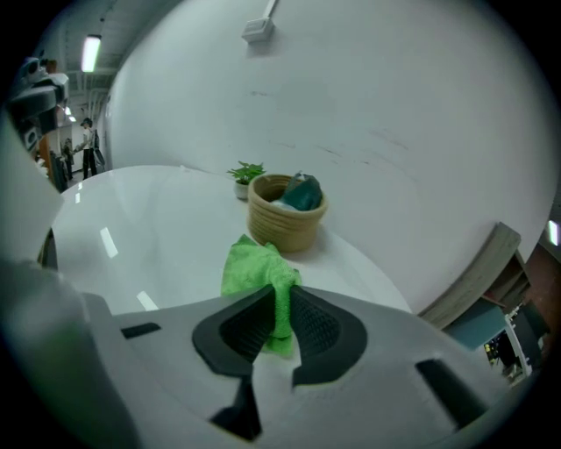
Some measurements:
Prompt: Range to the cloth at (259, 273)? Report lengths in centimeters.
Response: Around 12.6 centimeters.

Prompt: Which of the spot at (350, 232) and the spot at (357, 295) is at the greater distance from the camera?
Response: I'd go with the spot at (350, 232).

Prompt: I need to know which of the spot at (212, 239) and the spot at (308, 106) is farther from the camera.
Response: The spot at (308, 106) is further.

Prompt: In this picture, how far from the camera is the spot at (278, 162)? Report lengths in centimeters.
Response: Around 39.5 centimeters.

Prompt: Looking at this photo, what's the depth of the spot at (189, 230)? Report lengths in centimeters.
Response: 20.7 centimeters.

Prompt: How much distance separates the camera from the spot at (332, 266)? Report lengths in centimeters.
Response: It's roughly 21.4 centimeters from the lens.

